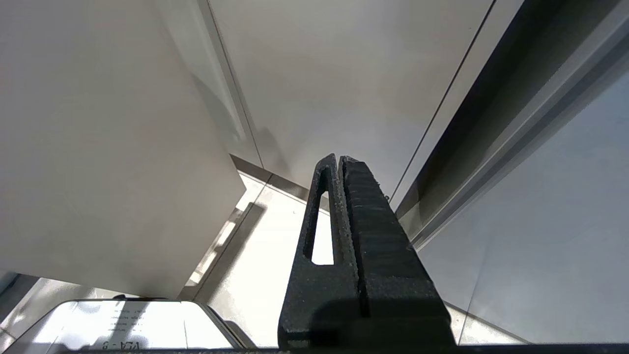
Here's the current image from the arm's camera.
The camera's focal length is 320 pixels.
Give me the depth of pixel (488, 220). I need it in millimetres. In camera coordinates, pixel (488, 220) has a depth of 332 millimetres.
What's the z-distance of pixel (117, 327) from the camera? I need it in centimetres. In camera coordinates, pixel (117, 327) has a depth of 53.5 centimetres.
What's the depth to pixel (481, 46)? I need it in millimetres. The z-distance from the camera to pixel (481, 46) is 268 millimetres.
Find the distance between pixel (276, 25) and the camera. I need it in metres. Relative to the camera, pixel (276, 25) sits at a depth of 0.370 metres.
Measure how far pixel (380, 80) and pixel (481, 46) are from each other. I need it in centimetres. Between pixel (380, 80) and pixel (481, 46), the distance is 11.4 centimetres.
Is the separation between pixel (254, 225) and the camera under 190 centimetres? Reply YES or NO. YES
